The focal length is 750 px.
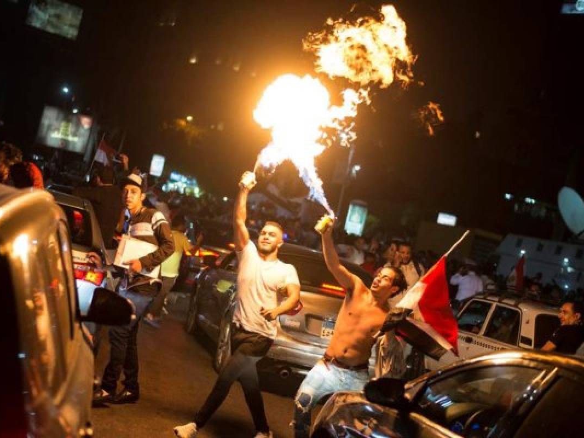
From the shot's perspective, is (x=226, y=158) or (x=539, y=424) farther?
(x=226, y=158)

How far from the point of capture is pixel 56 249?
9.82 ft

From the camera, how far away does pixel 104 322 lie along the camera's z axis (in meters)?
3.43

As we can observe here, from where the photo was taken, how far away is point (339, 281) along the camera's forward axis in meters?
6.17

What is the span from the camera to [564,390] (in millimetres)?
3140

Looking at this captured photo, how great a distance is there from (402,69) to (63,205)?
701 cm

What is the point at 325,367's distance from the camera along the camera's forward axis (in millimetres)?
5988

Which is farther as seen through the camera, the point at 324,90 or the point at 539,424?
the point at 324,90

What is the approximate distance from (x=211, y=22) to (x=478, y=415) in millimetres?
72599

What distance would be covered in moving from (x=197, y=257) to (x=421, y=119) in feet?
17.7

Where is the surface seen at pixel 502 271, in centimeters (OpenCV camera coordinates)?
(828, 208, 2962)

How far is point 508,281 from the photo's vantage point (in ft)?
53.0

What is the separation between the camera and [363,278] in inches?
379

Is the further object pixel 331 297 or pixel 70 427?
pixel 331 297

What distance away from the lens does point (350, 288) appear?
243 inches

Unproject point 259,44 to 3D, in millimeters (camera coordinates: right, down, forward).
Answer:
(-3418, -18504, 79213)

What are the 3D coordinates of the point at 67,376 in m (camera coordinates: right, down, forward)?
(-0.84, 0.59, 2.79)

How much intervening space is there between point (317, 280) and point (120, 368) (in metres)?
3.02

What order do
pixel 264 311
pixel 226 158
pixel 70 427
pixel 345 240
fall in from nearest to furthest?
pixel 70 427, pixel 264 311, pixel 345 240, pixel 226 158

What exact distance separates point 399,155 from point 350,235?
22926mm

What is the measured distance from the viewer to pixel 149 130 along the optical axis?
5266 cm

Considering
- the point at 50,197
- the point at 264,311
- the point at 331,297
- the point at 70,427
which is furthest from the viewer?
the point at 331,297

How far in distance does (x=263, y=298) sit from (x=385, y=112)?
137ft
